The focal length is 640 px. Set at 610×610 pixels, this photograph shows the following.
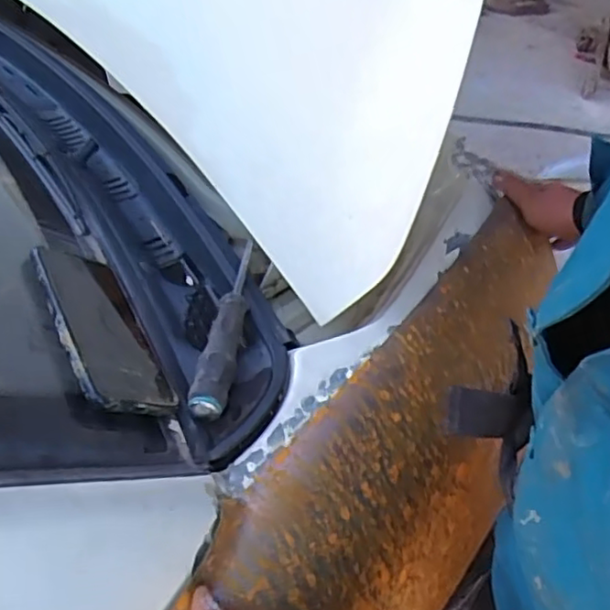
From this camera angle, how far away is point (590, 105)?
2.210 meters

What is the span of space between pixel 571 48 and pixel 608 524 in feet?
8.926

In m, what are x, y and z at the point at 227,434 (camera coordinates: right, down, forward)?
(-0.058, 0.097, 0.480)

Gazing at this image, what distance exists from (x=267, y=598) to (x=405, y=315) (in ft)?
0.872

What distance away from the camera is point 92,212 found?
607 mm

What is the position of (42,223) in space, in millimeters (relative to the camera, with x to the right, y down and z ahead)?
(-232, -72, 569)

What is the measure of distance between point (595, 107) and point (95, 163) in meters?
1.986

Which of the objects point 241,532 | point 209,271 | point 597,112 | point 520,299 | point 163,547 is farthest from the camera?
point 597,112

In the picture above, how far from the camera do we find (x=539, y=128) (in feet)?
7.188

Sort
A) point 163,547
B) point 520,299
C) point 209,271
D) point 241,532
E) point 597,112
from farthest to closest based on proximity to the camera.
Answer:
point 597,112
point 520,299
point 209,271
point 241,532
point 163,547

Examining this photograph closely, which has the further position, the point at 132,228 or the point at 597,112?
the point at 597,112

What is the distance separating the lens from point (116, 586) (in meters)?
0.359

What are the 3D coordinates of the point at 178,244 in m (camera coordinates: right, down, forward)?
(-0.127, -0.061, 0.644)

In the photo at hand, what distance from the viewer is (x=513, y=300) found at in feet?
2.286

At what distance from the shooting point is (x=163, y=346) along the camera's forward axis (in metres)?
0.518

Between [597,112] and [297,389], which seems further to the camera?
[597,112]

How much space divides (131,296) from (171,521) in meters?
0.220

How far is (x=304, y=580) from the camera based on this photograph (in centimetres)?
44.4

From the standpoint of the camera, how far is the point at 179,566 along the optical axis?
39.2 cm

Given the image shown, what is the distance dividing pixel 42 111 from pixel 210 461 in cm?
54.1

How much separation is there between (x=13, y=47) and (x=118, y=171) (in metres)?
0.287

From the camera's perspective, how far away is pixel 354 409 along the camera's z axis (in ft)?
1.659

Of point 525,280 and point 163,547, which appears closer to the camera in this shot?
point 163,547
